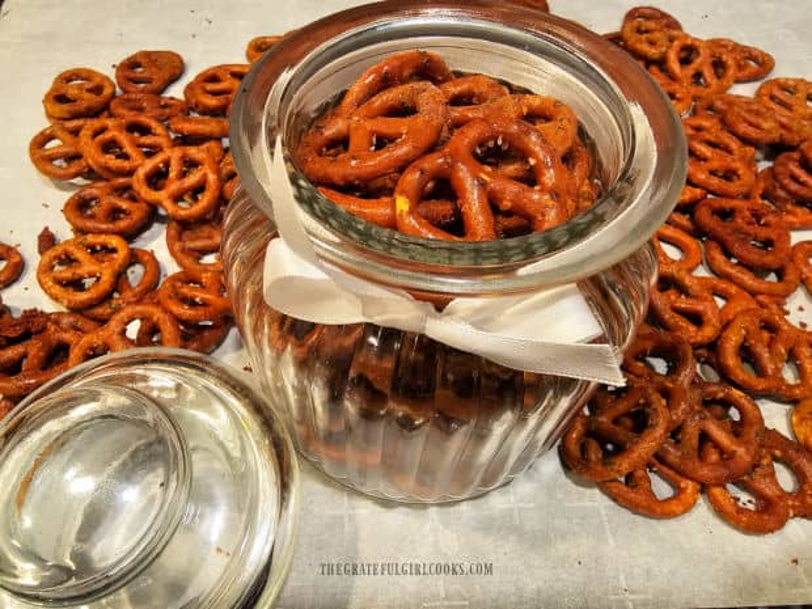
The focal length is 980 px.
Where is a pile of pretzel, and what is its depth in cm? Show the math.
Location: (448, 152)
Endpoints: (307, 134), (592, 173)
Apparent size = √((592 − 307)² + (173 − 134)²) = 288 px
Real size ≈ 8.1 cm
Distance = focal length × real size / apparent size = 980 × 8.1 / 288 = 27.6 cm
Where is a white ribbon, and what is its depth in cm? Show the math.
Location: (457, 324)
Endpoints: (266, 253), (617, 363)
Apparent size = √((617 − 266)² + (363 − 253)²) = 368 px
Real size ≈ 9.8 cm
Distance = focal length × real size / apparent size = 980 × 9.8 / 368 = 26.1 cm
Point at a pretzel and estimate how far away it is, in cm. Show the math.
Location: (371, 125)
Endpoints: (303, 169), (444, 104)
Apparent size = √((444 − 303)² + (169 − 104)²) = 155 px
Real size ≈ 4.4 cm
Distance = focal length × real size / apparent size = 980 × 4.4 / 155 = 27.8 cm
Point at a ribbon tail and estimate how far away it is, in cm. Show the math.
Location: (533, 352)
Endpoints: (426, 329), (622, 373)
Apparent size = √((622 − 426)² + (373 − 329)²) = 201 px
Real size ≈ 5.4 cm
Distance = focal length × real size / apparent size = 980 × 5.4 / 201 = 26.3 cm
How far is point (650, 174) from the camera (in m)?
0.266
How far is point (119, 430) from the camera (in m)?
0.289
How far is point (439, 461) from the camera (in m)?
0.323
